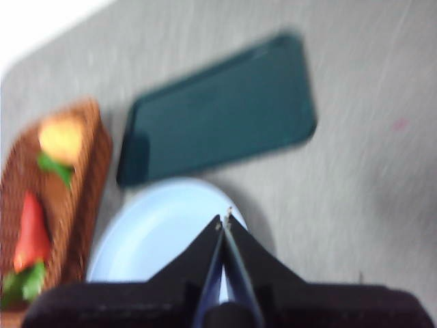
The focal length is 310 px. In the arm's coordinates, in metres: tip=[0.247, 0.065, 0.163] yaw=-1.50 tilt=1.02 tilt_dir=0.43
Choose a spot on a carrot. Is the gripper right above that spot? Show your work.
Carrot: pixel (34, 229)
Where the gripper would land: (320, 295)
Error right in the image ≈ -0.374 m
Error up in the image ≈ 0.105 m
Image right, in the arm's axes = (cos(yaw), sin(yaw)) = (cos(-1.50), sin(-1.50)) = (0.071, -0.997)
Image up, in the arm's axes = (-sin(yaw), cos(yaw)) = (0.997, 0.071)
Move = error right × image right + error up × image up = -0.374 × (0.071, -0.997) + 0.105 × (0.997, 0.071) = (0.078, 0.380) m
Goal = tip + move = (0.247, 0.065) + (0.078, 0.380) = (0.325, 0.445) m
Distance to move = √(0.078² + 0.380²) = 0.388 m
Lined up (within 0.02 m)? 0.388 ≥ 0.02, so no
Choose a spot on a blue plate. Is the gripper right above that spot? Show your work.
Blue plate: pixel (157, 233)
Where the gripper would land: (320, 295)
Error right in the image ≈ -0.169 m
Error up in the image ≈ 0.074 m
Image right, in the arm's axes = (cos(yaw), sin(yaw)) = (cos(-1.50), sin(-1.50)) = (0.071, -0.997)
Image up, in the arm's axes = (-sin(yaw), cos(yaw)) = (0.997, 0.071)
Move = error right × image right + error up × image up = -0.169 × (0.071, -0.997) + 0.074 × (0.997, 0.071) = (0.062, 0.174) m
Goal = tip + move = (0.247, 0.065) + (0.062, 0.174) = (0.309, 0.239) m
Distance to move = √(0.062² + 0.174²) = 0.185 m
Lined up (within 0.02 m)? 0.185 ≥ 0.02, so no
